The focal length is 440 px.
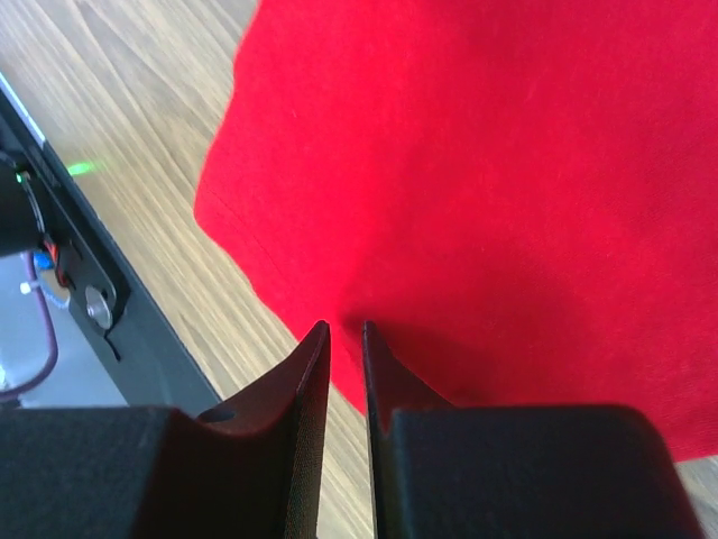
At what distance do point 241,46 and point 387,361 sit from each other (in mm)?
114

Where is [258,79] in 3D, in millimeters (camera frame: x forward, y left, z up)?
(145, 34, 64)

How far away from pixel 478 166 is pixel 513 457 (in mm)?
93

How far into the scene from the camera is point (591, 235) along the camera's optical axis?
0.103 m

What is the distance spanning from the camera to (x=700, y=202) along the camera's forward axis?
8.9 centimetres

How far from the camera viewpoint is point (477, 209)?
116 millimetres

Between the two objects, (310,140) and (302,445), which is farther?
(310,140)

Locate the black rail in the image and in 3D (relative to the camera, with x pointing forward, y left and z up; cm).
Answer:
(150, 350), at (28.2, 13.6, -5.1)

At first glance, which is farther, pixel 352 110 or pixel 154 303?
pixel 154 303

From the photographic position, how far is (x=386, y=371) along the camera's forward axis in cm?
9.8

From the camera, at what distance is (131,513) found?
0.101 ft

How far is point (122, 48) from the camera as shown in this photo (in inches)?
7.51

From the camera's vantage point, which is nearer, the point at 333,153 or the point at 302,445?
the point at 302,445

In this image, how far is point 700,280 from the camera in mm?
93

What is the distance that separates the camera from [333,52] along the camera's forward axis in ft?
0.410

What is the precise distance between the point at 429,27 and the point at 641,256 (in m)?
0.074

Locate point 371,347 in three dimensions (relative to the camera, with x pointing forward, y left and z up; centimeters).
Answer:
(11.6, -0.3, -2.0)

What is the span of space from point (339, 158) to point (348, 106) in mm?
16
